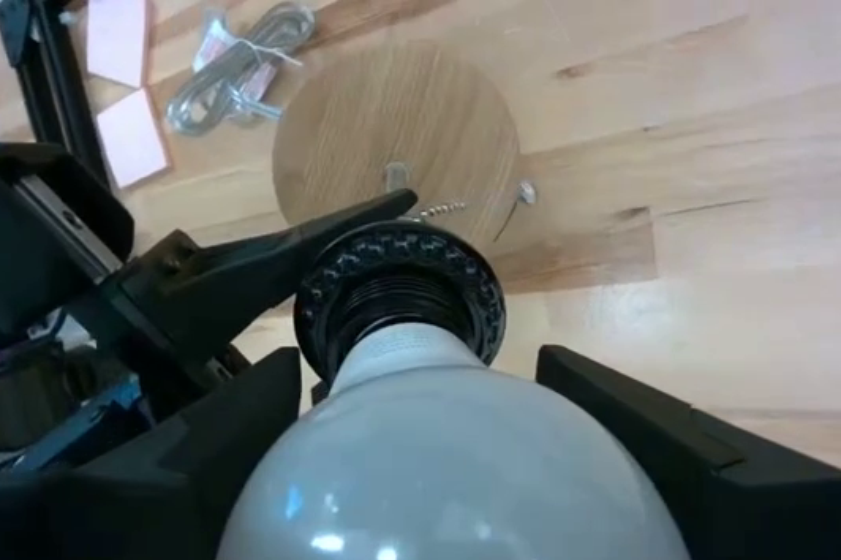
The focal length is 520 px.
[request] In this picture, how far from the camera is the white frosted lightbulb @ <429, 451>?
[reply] About 5.9 cm
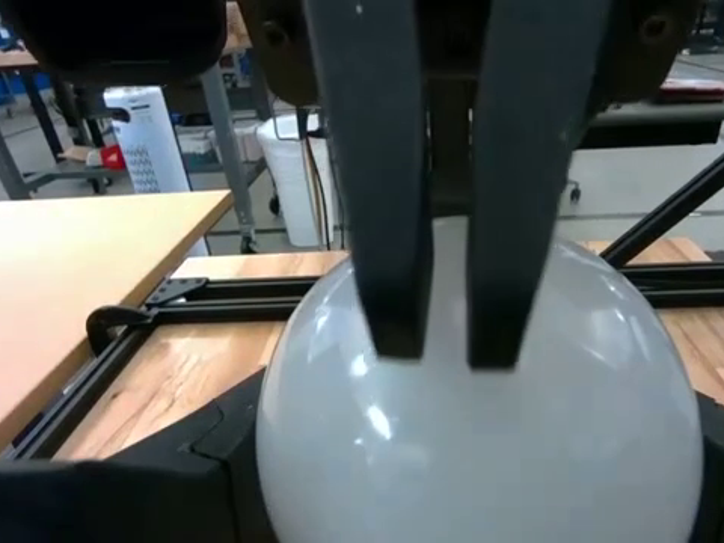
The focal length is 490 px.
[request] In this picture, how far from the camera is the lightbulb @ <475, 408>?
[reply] About 6.2 cm
